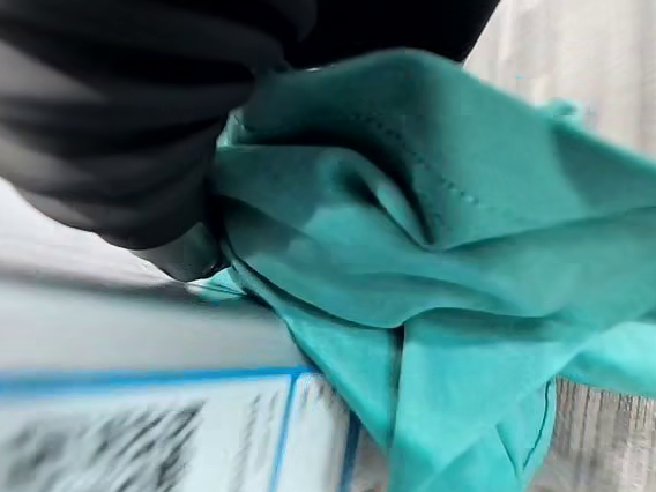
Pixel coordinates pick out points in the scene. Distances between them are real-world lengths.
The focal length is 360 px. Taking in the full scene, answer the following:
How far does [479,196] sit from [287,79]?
0.048 m

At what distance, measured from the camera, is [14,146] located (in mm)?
58

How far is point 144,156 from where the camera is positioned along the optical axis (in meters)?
0.065

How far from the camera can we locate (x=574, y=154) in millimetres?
74

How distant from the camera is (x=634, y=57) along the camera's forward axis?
1.912 feet

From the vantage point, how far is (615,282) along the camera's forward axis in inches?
3.40

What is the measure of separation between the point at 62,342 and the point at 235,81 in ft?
0.215

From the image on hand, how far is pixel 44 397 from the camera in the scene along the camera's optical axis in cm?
7.2

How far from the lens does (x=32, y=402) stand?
2.75 inches

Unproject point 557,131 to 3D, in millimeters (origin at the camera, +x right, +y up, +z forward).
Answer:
(44, 22, 74)

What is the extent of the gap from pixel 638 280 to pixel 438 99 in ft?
0.202

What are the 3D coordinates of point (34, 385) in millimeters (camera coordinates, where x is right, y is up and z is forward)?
(-59, -28, 70)

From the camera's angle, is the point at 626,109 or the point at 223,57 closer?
the point at 223,57

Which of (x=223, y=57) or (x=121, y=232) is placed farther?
(x=121, y=232)

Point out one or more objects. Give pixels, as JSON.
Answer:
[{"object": "bunched teal cloth", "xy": [424, 268]}]

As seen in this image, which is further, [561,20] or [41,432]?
[561,20]

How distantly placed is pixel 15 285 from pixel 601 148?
0.397ft

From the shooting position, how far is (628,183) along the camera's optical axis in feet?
0.235
